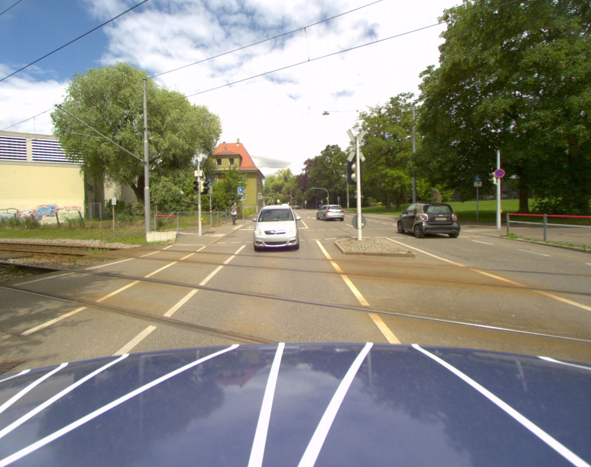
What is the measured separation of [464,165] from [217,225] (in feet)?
58.1

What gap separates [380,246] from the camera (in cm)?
848

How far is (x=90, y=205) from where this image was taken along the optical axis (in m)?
31.3

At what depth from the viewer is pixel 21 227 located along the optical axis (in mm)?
22685

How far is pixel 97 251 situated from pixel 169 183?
17.2m

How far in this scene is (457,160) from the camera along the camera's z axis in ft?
55.7

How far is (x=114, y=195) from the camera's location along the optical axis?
1388 inches

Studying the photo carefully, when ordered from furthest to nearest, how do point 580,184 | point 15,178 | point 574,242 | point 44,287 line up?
point 15,178, point 580,184, point 574,242, point 44,287

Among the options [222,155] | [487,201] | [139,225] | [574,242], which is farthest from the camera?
[222,155]

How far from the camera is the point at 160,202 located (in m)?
27.1

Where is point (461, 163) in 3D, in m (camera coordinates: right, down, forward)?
(11.33, -4.82, 18.14)

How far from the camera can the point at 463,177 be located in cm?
1968

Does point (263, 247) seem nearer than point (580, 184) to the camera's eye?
Yes

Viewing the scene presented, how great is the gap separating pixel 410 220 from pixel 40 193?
36710mm

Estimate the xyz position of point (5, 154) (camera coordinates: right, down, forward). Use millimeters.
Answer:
(-33630, -9158, 27732)

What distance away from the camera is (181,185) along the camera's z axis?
1085 inches

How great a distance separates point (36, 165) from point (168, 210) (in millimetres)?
15815

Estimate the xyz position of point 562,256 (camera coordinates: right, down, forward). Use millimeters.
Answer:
(6796, 556, 7097)

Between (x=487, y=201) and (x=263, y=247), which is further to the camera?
(x=487, y=201)

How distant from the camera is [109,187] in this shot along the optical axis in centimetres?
3485

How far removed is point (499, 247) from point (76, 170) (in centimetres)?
3807

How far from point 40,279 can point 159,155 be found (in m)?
25.5

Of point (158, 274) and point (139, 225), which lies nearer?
point (158, 274)
